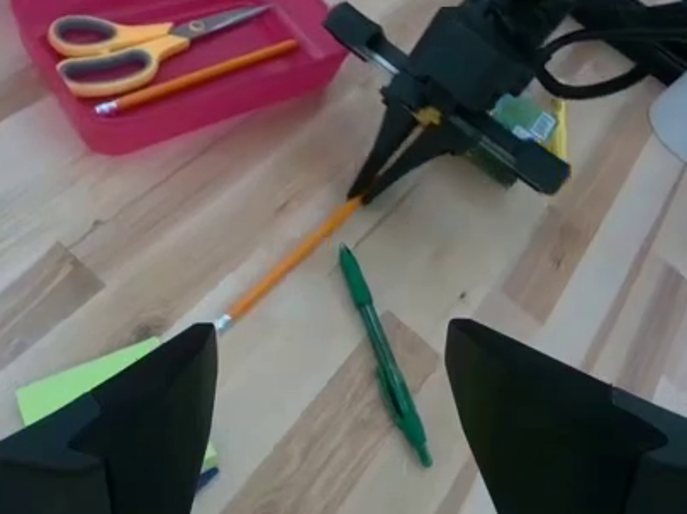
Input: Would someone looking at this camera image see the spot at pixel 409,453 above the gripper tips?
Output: no
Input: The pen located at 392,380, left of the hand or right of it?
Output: right
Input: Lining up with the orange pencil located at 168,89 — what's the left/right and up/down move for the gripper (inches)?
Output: left 3.5 inches / up 1.2 inches
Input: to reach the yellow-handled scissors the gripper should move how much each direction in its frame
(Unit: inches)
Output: left 4.7 inches / up 2.3 inches / forward 12.9 inches
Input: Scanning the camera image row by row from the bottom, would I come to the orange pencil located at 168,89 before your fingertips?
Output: no
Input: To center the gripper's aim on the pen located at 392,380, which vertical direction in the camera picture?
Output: down
